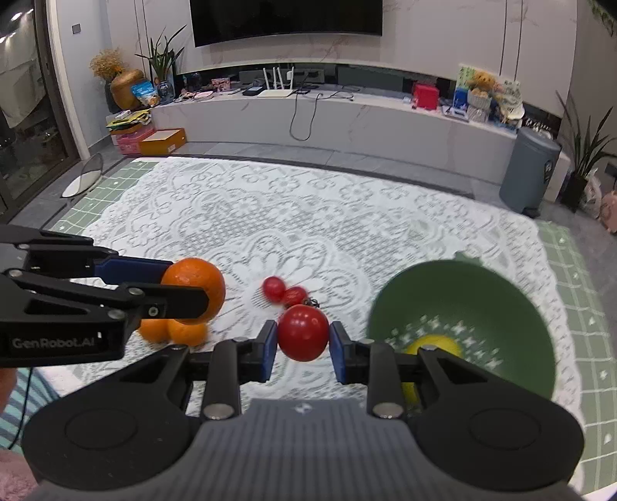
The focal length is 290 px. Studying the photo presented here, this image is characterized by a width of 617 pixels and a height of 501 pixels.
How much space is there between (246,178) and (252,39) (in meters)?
1.531

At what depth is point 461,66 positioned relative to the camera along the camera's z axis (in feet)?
3.854

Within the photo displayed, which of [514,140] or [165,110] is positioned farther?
[165,110]

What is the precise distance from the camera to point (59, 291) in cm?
8.8

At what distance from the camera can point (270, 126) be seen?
1.597 metres

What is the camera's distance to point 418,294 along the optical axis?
29.2cm

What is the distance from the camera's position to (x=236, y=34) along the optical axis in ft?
4.461

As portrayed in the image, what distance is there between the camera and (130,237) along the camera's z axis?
1.497ft

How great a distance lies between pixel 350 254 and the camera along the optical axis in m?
0.404

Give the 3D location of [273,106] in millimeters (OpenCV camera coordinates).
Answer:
(-176, -891, 1502)

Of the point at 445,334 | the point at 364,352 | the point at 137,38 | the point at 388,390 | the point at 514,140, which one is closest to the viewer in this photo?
the point at 388,390

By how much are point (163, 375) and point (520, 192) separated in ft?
5.206

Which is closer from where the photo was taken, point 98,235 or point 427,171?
point 98,235

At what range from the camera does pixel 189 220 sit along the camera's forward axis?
477mm

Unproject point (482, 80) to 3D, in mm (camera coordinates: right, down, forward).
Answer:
(978, -989, 1129)

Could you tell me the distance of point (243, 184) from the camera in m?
0.558

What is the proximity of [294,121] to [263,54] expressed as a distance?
563 millimetres

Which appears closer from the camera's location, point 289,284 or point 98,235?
point 289,284

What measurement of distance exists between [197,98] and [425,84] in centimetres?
146.2

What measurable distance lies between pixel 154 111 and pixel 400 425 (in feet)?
7.690

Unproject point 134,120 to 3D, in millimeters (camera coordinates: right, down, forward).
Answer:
(-1236, -1021, 1661)

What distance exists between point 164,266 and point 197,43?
203.9 cm

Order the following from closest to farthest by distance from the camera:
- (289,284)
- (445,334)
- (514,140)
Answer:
(445,334) → (289,284) → (514,140)
